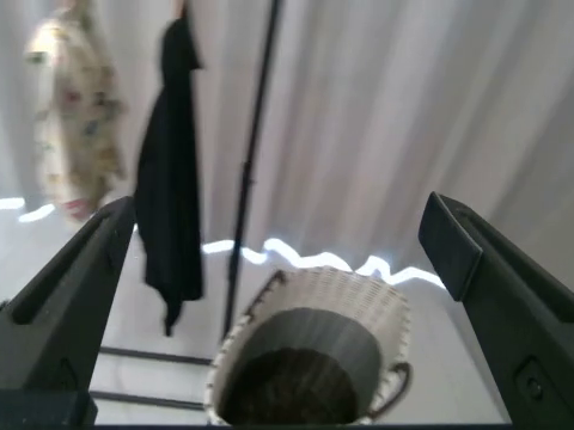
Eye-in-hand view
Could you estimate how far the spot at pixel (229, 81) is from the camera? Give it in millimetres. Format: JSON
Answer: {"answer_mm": 1064}
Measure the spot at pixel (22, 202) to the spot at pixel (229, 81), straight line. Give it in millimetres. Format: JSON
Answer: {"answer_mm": 1012}
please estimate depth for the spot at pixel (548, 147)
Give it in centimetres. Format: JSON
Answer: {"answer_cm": 112.0}
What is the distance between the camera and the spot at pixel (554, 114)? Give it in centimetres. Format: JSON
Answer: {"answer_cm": 106.2}
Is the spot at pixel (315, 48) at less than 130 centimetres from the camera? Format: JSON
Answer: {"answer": true}
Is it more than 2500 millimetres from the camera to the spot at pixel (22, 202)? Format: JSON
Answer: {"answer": false}
